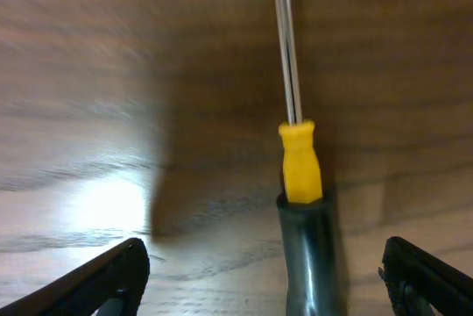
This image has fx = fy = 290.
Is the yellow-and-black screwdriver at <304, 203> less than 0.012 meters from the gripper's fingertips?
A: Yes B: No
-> B
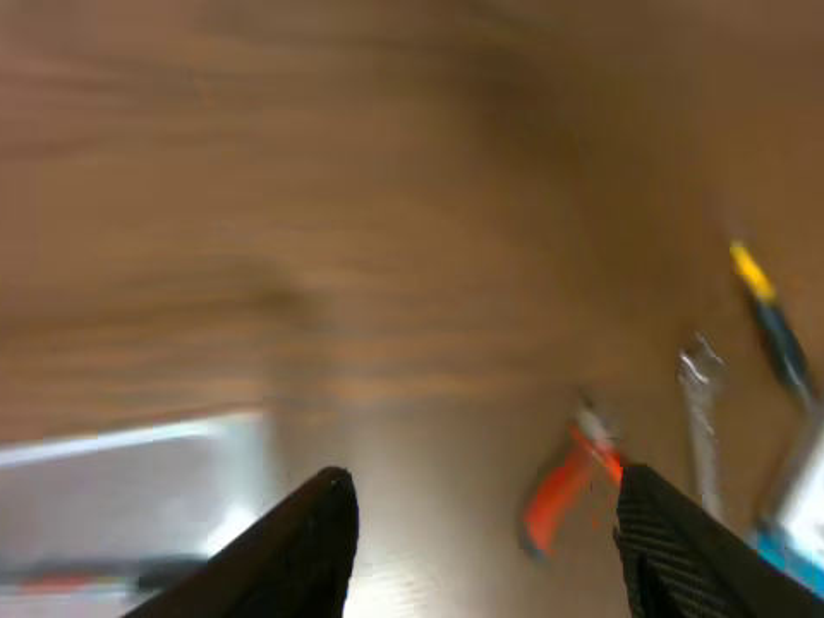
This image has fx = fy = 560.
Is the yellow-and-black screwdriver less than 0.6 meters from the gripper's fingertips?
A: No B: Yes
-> B
